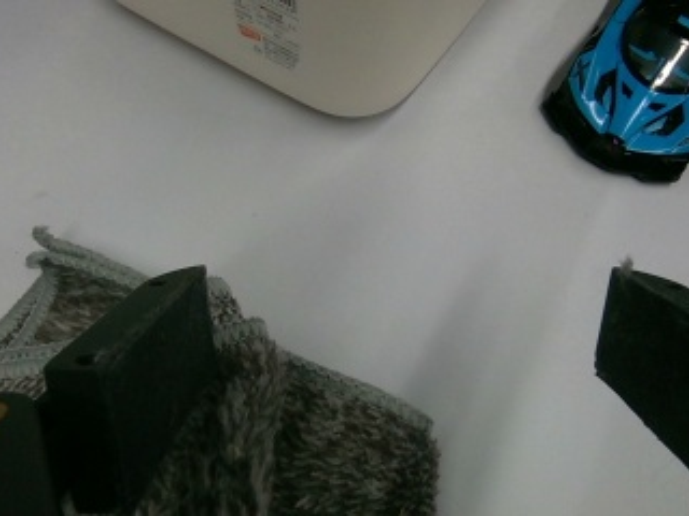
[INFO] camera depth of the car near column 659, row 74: 19.5 cm
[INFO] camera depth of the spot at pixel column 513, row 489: 14.7 cm
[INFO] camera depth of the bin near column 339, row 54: 16.4 cm
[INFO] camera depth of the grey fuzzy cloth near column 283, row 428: 12.5 cm
